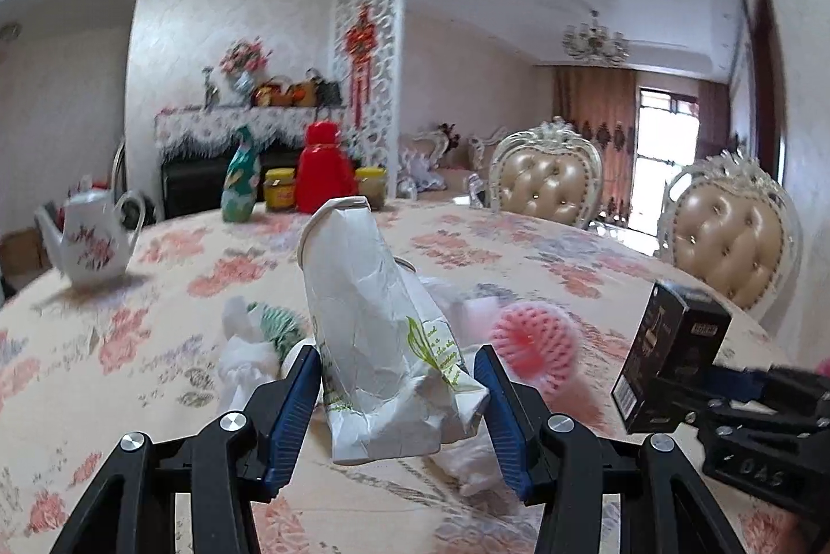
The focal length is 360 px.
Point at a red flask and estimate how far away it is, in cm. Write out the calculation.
Position in the image: (326, 173)
Edge pixels: (296, 173), (347, 156)
Span in pixels = √((347 - 296)² + (173 - 156)²) = 54 px
Actual span ≈ 13.8 cm
Depth = focal length · actual span / span in pixels = 360 · 13.8 / 54 = 92.0 cm
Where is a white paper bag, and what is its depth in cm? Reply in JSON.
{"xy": [400, 389], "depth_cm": 9.9}
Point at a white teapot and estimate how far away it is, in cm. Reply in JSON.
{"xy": [108, 251], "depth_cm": 39.4}
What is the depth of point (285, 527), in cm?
15.3
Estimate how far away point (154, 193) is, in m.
2.114
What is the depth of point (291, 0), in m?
2.393
